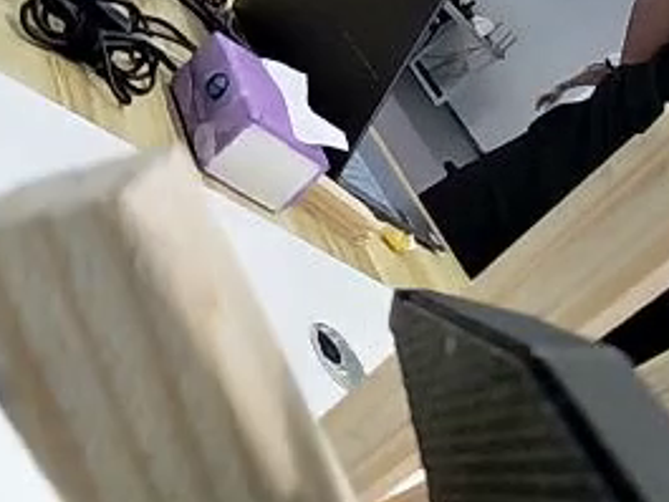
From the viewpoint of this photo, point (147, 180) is 0.08 m away.
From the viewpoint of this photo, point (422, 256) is 0.98 m away.
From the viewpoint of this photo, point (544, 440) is 0.07 m away.
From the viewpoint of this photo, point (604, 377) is 0.07 m away.
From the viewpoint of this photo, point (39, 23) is 0.53 m away.
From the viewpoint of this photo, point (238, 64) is 0.65 m away.
